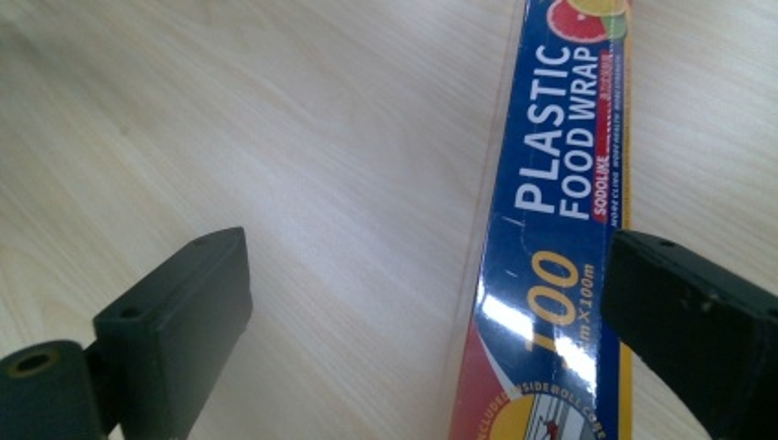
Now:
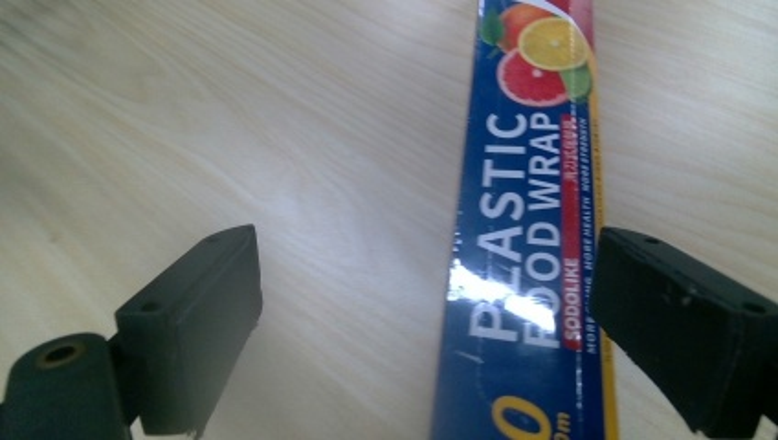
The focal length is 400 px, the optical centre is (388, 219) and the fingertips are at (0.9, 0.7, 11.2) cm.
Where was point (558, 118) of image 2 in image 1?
[598, 52]
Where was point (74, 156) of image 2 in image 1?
[143, 64]
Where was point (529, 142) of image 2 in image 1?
[571, 68]
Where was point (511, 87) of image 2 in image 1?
[557, 26]
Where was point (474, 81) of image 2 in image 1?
[527, 19]
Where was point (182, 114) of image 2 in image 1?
[246, 39]
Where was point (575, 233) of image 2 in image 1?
[606, 137]
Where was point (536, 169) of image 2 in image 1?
[576, 89]
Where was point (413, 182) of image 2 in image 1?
[456, 115]
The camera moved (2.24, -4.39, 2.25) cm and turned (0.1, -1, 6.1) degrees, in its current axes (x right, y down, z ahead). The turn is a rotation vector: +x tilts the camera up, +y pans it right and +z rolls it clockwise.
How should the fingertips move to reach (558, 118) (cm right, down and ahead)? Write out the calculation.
In image 1: (598, 52)
Lens distortion: small
Corrected for the turn = (598, 52) rotated by (-0.1, 1, -6.1) degrees = (588, 29)
Parallax in y = 29 - 118 = -89 px
Pixels from centre = 29 - 219 = -190 px
Depth = (focal length * move down - pixels from centre * move ahead) / parallax = (400 * (-4.39) - (-190) * 2.25) / (-89) = (-1756 - (-427.5)) / (-89) = -1328.5 / (-89) = 14.9 cm
Right of the camera = (x - centre x) * depth / focal length = (558 - 388) * 14.9 / 400 = 6.3 cm
Down from the camera = (y - centre y) * depth / focal length = (118 - 219) * 14.9 / 400 = -3.8 cm
Offset = (right, down, depth) - fingertips = (6.3, -3.8, 14.9) - (0.9, 0.7, 11.2) = (5.4, -4.5, 3.7) cm
Would closing now pinch that exact spot? no
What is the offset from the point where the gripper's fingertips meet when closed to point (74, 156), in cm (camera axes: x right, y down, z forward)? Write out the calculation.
In image 1: (143, 64)
Lens distortion: small
Corrected for the turn = (143, 64) rotated by (-0.1, 1, -6.1) degrees = (138, 93)
Parallax in x = 138 - 74 = 64 px
Pixels from centre = 138 - 388 = -250 px
Depth = (focal length * move right - pixels from centre * move ahead) / parallax = (400 * 2.24 - (-250) * 2.25) / 64 = (896 - (-562.5)) / 64 = 1458.5 / 64 = 22.8 cm
Right of the camera ~ -18.1 cm
Down from the camera ~ -3.6 cm
Offset = (right, down, depth) - fingertips = (-18.1, -3.6, 22.8) - (0.9, 0.7, 11.2) = (-19.0, -4.3, 11.6) cm
Would closing now pinch that exact spot? no
